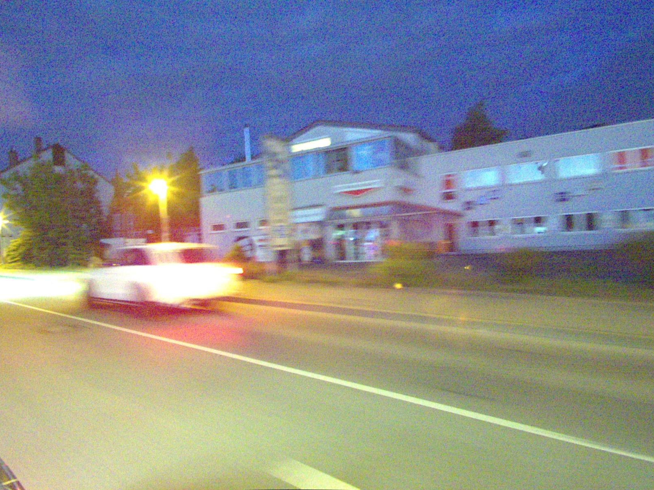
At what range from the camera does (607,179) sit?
23.3 m

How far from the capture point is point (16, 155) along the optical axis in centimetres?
4724

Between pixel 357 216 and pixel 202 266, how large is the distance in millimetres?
17047

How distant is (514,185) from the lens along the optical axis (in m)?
25.5

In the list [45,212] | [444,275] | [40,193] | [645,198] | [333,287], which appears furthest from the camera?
[40,193]

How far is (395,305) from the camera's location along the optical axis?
345 inches

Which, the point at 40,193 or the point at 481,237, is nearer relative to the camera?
the point at 481,237

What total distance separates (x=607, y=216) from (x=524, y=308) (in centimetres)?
1964

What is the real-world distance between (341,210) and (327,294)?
47.0ft

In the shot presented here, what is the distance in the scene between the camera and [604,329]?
20.2 feet

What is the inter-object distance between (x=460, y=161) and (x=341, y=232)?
9408mm

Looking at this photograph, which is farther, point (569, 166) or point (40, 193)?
point (40, 193)

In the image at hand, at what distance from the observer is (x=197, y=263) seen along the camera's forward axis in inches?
301

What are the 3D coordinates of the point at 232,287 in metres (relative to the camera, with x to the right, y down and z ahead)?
(-1.86, 0.81, 7.92)

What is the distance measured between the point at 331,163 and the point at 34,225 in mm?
23174

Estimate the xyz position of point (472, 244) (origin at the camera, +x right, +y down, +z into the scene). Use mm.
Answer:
(9222, -39, 26660)

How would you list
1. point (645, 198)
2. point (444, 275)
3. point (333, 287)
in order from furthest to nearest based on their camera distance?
point (645, 198) → point (333, 287) → point (444, 275)

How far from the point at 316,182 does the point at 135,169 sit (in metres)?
26.7

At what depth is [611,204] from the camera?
23290 millimetres

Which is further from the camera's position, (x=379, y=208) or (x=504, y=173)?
(x=504, y=173)

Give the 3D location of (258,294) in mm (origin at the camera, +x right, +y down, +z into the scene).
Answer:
(-1449, 1024, 8547)

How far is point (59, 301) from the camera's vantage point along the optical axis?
12.2 metres

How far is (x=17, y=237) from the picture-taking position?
39908 mm
